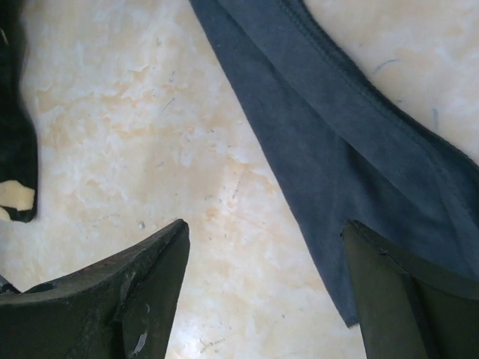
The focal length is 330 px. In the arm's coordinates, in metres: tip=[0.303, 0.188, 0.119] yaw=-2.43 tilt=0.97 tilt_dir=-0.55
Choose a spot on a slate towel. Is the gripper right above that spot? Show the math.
Slate towel: pixel (366, 169)
Where the gripper would land: (326, 212)
Gap right in the picture: about 0.029 m
Gap up in the picture: about 0.032 m
Picture right, in the arm's axes = (cos(yaw), sin(yaw)) = (cos(-2.43), sin(-2.43)) = (-0.757, -0.653)
Picture up, in the arm's axes = (-sin(yaw), cos(yaw)) = (0.653, -0.757)
Move = gap right * picture right + gap up * picture up = 0.029 * (-0.757, -0.653) + 0.032 * (0.653, -0.757) = (-0.001, -0.043) m
Target = tip + move = (0.303, 0.188) + (-0.001, -0.043) = (0.302, 0.145) m
Distance to move = sqrt((-0.001)^2 + (-0.043)^2) = 0.043 m
Lined up (within 0.02 m)? 0.043 >= 0.02, so no
